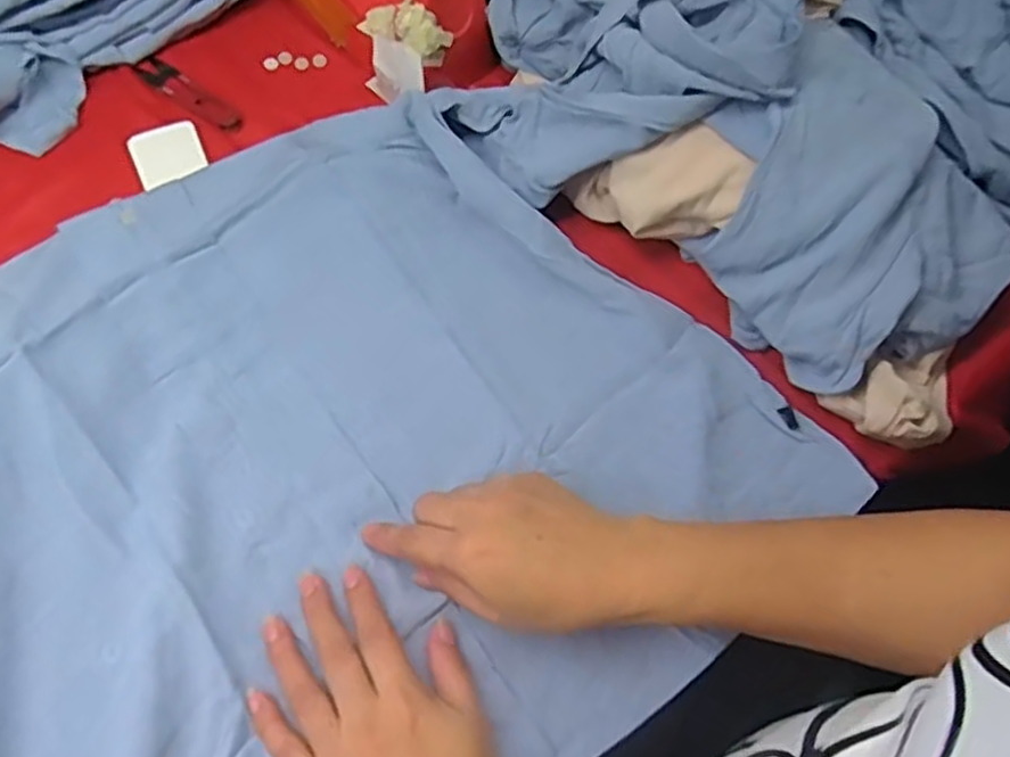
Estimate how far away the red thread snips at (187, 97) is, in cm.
59.9
